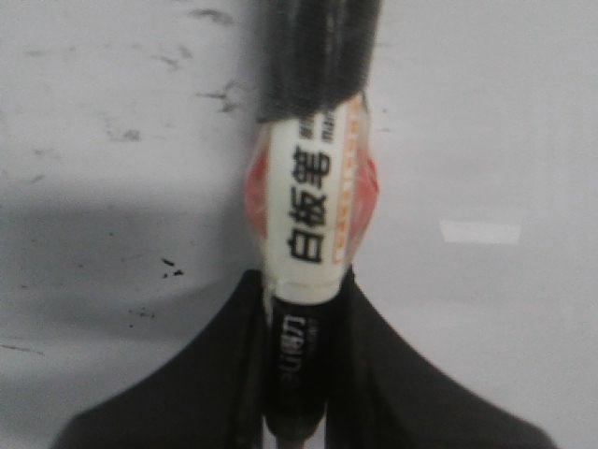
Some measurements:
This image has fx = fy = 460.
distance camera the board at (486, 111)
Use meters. 0.102 meters
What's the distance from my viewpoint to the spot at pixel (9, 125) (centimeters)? 10.4 centimeters
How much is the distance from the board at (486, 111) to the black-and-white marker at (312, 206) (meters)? 0.048 meters
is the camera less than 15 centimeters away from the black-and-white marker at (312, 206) yep
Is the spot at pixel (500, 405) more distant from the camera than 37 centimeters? nope
